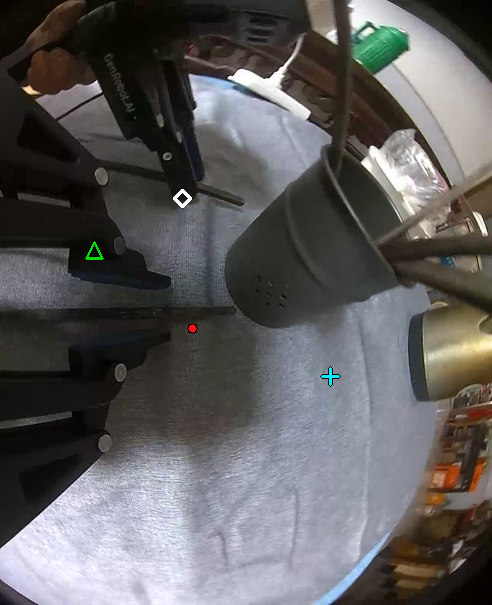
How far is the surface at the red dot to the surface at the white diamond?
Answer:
approx. 90 millimetres
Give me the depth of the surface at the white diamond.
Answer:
approx. 148 millimetres
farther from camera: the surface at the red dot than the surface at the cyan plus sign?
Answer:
no
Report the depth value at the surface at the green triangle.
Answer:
approx. 68 millimetres
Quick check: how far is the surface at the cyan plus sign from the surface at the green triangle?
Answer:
approx. 188 millimetres
